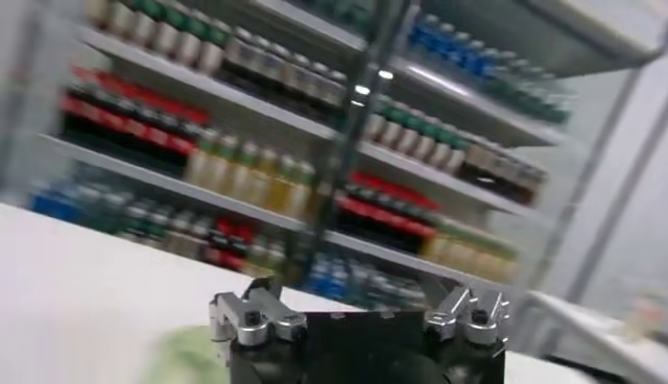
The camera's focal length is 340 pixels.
Q1. Quick sanity check: the surface at (x=641, y=182) more than 4 m out from the camera? (yes/no)
A1. no

Q2. I'd like the distance from the camera to the surface at (x=645, y=27). [meters] Round it.
A2. 1.7 m

Q3. Quick one: depth of the surface at (x=225, y=28), in meters? Round it.
A3. 1.2 m

Q4. At what distance from the camera does the surface at (x=495, y=200) appear, in meters? Round it.
A4. 1.5 m

Q5. How much distance separates the camera from the surface at (x=143, y=81), in meters? Round it.
A5. 1.4 m

Q6. How much is the distance from the surface at (x=430, y=194) to the surface at (x=645, y=27), in meters? Round it.
A6. 1.3 m

